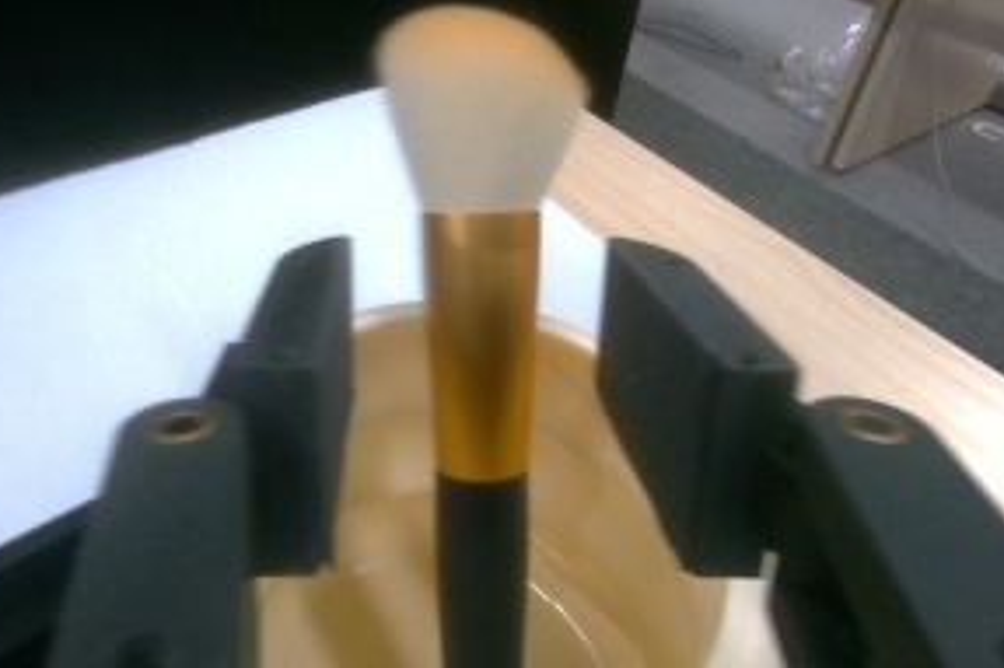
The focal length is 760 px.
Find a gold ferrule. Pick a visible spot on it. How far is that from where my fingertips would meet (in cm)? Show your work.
Where the fingertips would meet: at (468, 292), depth ≈ 11.2 cm
Gold ferrule: at (477, 243), depth ≈ 9.4 cm
Ahead = object depth − fingertip depth = 9.4 − 11.2 = -1.8 cm
Right of the fingertips ≈ 0.0 cm
Down from the fingertips ≈ -0.7 cm
Straight-line distance = √(ahead² + right² + down²) = √((-1.8)² + 0.0² + (-0.7)²) = 1.9 cm
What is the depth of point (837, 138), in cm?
151.7
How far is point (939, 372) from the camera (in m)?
0.295
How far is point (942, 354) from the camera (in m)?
0.303
